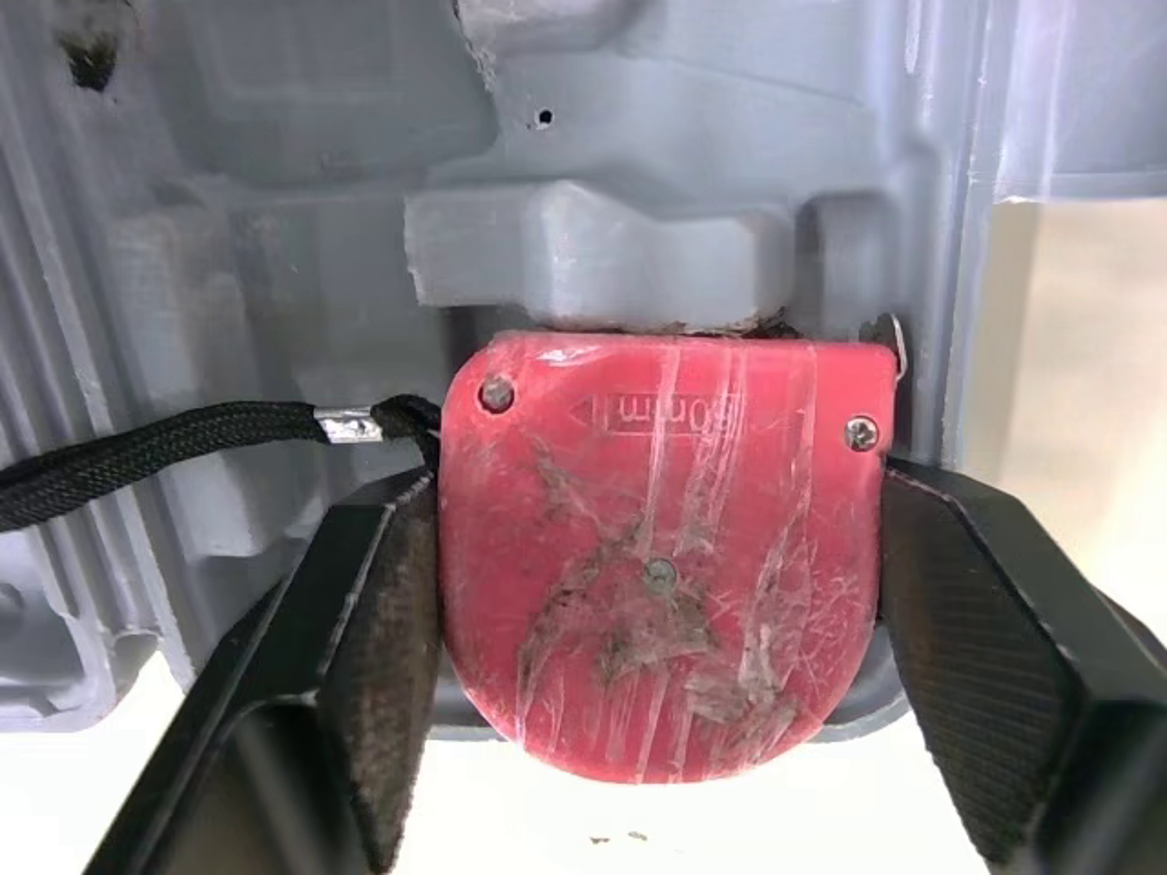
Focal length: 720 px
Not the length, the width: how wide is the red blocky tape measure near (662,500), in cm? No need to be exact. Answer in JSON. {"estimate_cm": 5}
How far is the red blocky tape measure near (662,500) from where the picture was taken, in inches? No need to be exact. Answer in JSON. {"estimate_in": 3}
